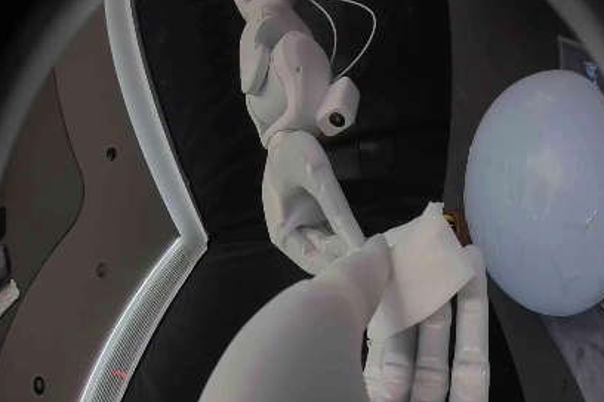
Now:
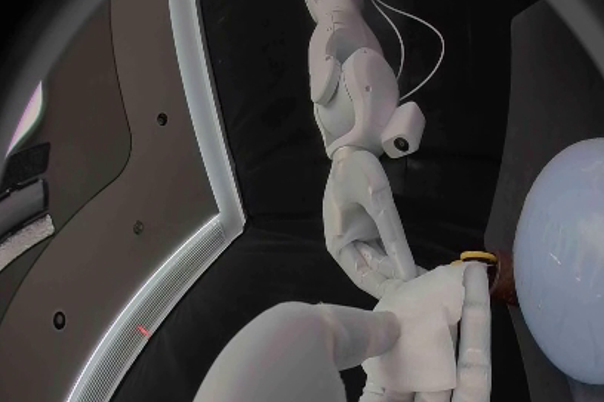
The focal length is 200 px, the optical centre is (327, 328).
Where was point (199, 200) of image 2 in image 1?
[157, 227]
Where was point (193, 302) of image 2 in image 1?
[166, 332]
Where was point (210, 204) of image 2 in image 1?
[170, 229]
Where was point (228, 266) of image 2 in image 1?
[196, 288]
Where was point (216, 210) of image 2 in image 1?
[177, 234]
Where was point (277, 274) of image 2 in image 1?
[245, 284]
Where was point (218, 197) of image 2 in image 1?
[177, 220]
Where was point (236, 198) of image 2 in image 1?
[195, 218]
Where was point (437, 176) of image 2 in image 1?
[390, 153]
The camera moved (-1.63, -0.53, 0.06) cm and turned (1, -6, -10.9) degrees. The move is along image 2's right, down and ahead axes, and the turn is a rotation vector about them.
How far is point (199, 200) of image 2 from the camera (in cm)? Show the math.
Match in image 1: (157, 227)
Lens distortion: too large to triangulate
Depth by eye: about 107.7 cm
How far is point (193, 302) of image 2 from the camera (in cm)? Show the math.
Match in image 1: (166, 332)
Lens distortion: too large to triangulate
Depth by eye: about 105.2 cm
